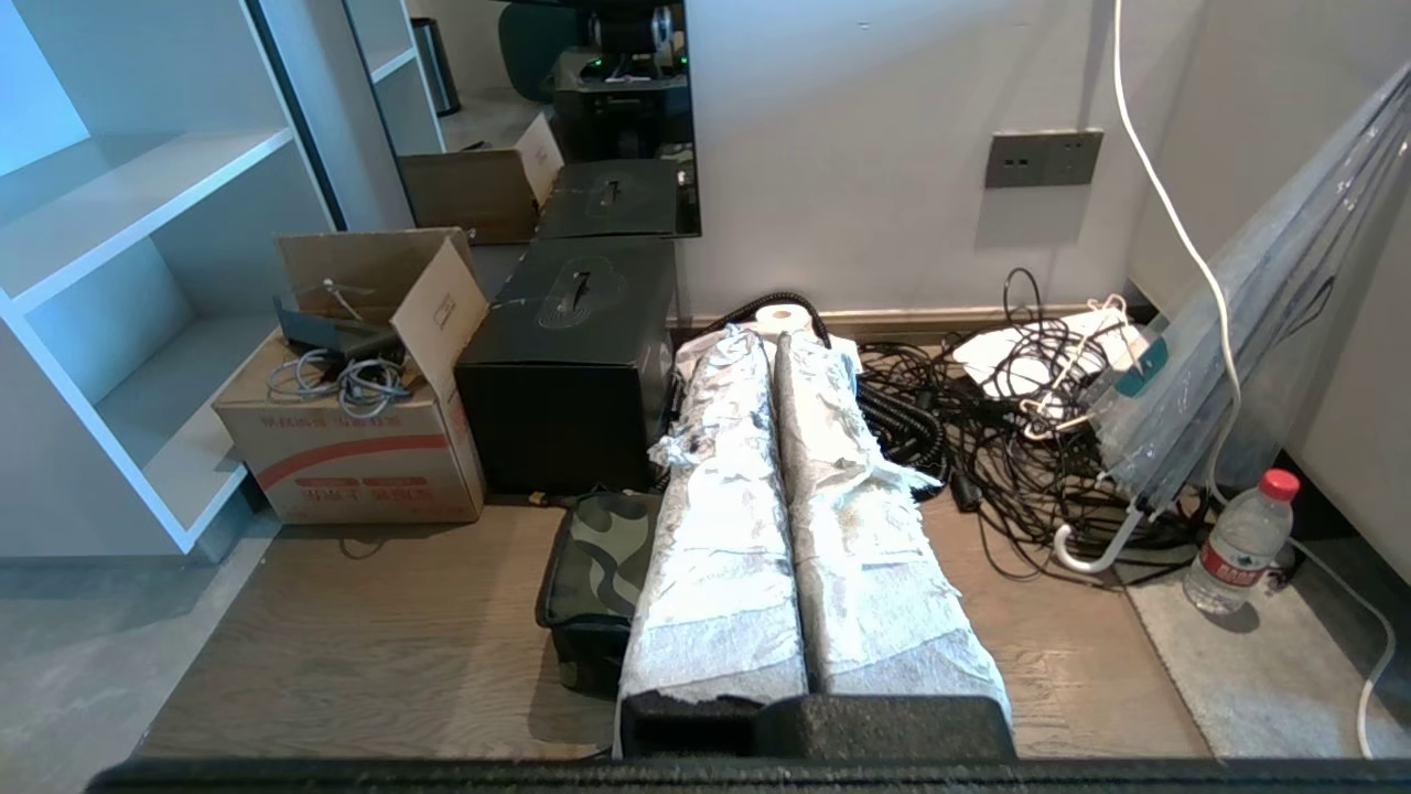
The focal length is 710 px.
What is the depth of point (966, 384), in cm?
120.1
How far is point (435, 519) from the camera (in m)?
1.056
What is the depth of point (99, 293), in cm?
114.3
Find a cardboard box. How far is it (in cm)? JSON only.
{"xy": [477, 191], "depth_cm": 133.5}
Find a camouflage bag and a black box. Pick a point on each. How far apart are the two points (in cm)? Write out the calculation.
Camouflage bag: pixel (595, 575), depth ~ 75.2 cm
Black box: pixel (566, 360), depth ~ 93.5 cm
Offset in the image plane ~ 24.8 cm
Depth offset = 93.5 - 75.2 = 18.3 cm
Distance = sqrt(offset in the image plane**2 + depth offset**2) = sqrt(24.8**2 + 18.3**2) = 30.8 cm
